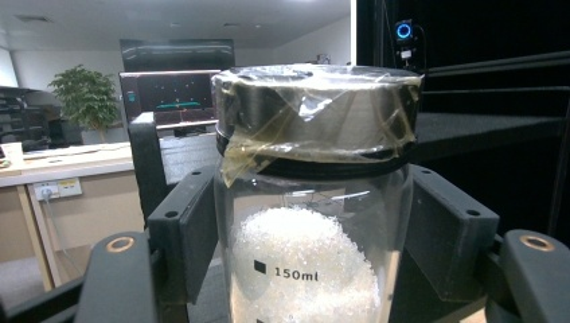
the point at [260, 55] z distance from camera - 529.6 cm
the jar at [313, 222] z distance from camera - 6.6 cm
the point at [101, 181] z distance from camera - 124.5 cm
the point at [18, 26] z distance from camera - 396.7 cm
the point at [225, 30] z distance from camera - 469.8 cm
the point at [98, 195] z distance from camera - 125.7 cm
